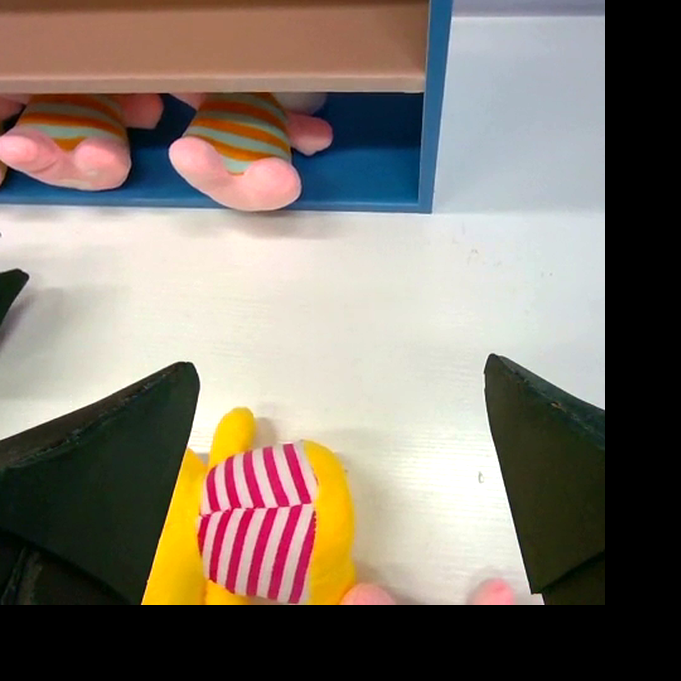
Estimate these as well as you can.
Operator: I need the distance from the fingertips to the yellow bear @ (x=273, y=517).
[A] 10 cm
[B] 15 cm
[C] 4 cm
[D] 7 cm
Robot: B
